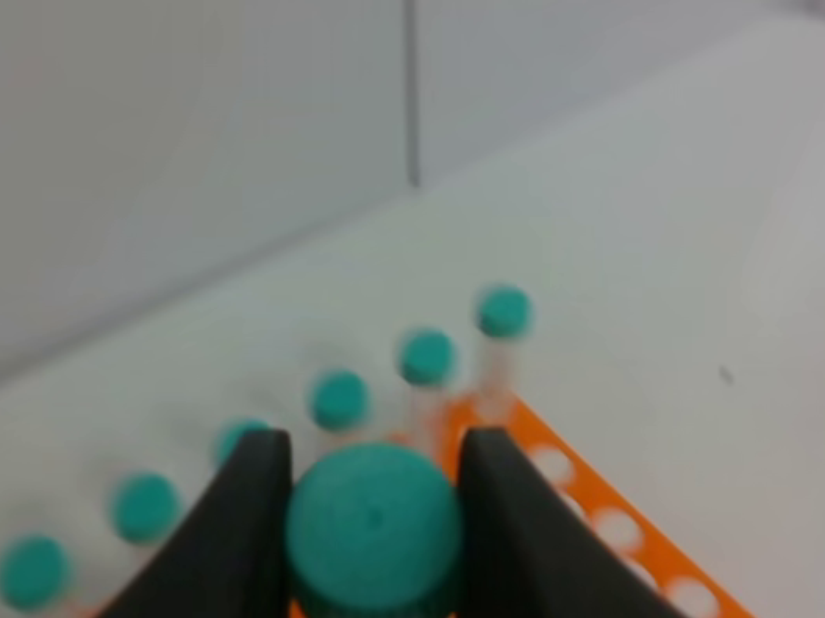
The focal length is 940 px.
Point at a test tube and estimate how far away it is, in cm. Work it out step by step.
Position in the image: (371, 528)
Endpoints: (285, 539), (461, 539)
Apparent size = 461 - 285 = 176 px
Actual size ≈ 2.0 cm
Depth = focal length · actual size / apparent size = 940 · 2.0 / 176 = 10.7 cm
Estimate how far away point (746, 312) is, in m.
0.498
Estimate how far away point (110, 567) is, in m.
0.409
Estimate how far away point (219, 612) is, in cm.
8.1
